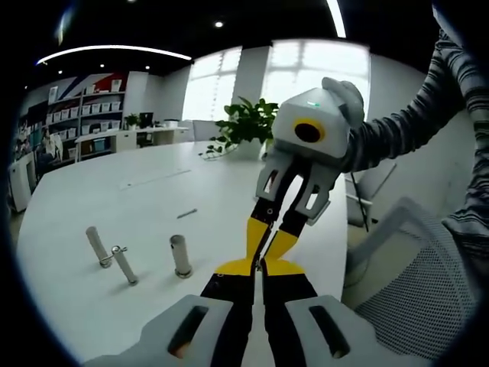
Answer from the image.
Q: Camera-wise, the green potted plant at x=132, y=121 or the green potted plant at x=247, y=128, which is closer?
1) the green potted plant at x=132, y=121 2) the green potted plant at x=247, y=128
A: 2)
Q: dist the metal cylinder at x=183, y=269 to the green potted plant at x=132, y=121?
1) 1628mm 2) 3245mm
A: 2)
